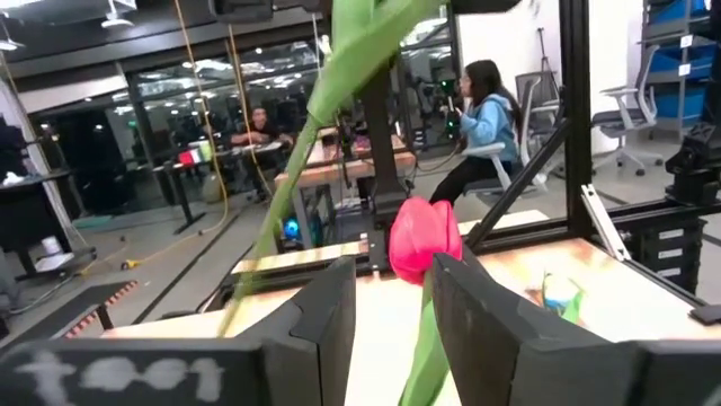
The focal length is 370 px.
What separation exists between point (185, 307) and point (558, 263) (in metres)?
2.557

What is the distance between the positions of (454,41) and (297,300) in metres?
4.809

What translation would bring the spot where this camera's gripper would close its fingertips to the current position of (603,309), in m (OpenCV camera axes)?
(0.328, 0.126, 0.398)

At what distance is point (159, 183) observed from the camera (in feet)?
15.813

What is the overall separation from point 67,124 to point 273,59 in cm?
278.1

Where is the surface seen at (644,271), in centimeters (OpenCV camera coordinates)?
(45.0, 10.3, 57.4)

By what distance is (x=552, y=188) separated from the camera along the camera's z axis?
3416mm

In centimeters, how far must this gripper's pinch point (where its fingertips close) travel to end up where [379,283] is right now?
60.2

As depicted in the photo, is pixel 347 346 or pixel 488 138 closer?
pixel 347 346

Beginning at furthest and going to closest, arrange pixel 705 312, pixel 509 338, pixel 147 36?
pixel 147 36 → pixel 705 312 → pixel 509 338

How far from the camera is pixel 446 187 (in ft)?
8.148

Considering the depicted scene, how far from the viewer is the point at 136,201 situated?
15.923 feet

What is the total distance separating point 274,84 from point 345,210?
2168 mm

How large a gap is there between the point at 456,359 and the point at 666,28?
16.597ft

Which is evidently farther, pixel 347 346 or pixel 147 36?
pixel 147 36

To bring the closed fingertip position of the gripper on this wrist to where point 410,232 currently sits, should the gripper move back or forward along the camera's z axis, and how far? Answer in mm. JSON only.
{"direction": "forward", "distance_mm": 66}

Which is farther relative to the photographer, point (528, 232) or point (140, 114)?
point (140, 114)

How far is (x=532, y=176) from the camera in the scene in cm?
68.3

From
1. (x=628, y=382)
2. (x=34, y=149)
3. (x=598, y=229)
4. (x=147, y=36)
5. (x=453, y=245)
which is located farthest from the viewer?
(x=147, y=36)

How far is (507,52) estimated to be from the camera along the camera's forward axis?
13.751 feet

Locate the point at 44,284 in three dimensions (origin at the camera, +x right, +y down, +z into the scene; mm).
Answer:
(-2912, 717, 3300)

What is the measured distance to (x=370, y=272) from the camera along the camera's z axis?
733mm

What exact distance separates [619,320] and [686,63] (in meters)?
4.550

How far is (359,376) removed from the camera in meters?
0.470

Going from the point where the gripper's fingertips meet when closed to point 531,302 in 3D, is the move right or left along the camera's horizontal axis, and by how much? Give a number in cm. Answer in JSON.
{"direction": "right", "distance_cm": 2.4}

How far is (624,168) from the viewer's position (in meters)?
3.600

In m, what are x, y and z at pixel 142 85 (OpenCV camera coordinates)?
(-2.753, -1.514, 4.518)
